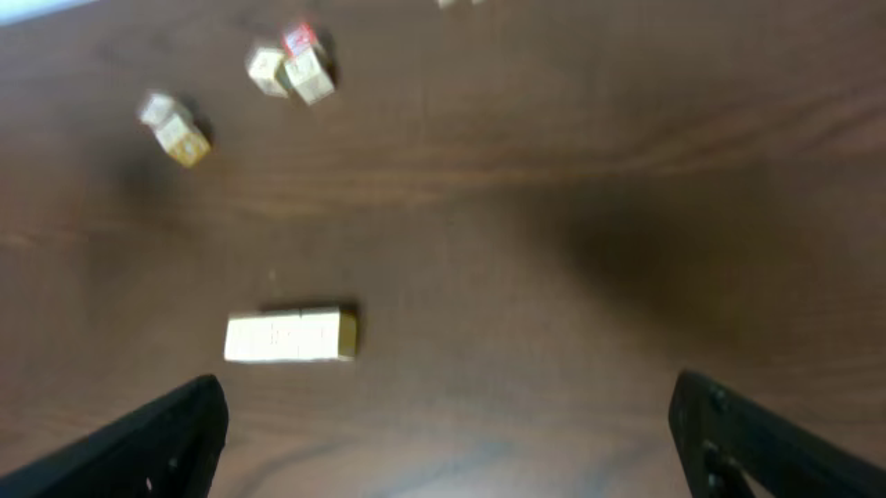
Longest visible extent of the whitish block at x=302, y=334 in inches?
3.8 inches

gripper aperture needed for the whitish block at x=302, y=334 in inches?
1.4 inches

